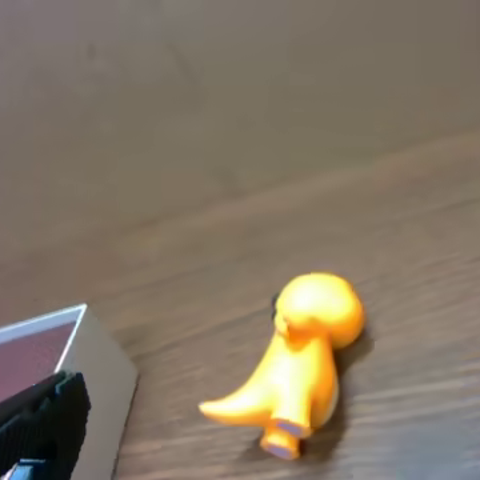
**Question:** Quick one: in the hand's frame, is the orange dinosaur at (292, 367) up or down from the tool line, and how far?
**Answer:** In the tool frame, the vertical correction needed to align with the orange dinosaur at (292, 367) is 12 centimetres down.

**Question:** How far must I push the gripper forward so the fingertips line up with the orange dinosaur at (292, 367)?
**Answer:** To be level with the orange dinosaur at (292, 367), the gripper must still advance 15 centimetres.

